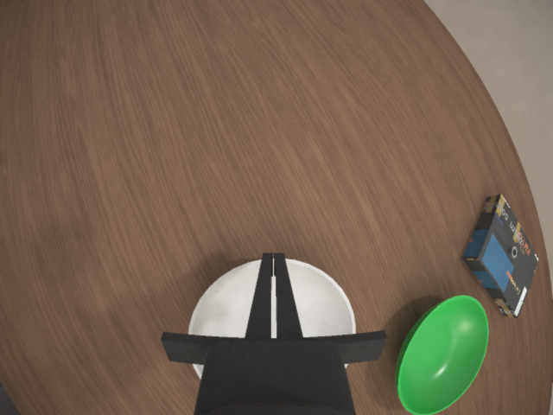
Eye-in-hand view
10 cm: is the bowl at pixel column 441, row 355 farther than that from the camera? yes
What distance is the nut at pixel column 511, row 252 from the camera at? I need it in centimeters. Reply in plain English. The camera is 27.6 cm from the nut at pixel column 511, row 252.
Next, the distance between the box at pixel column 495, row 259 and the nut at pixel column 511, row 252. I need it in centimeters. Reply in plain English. Close to 3.7 cm.
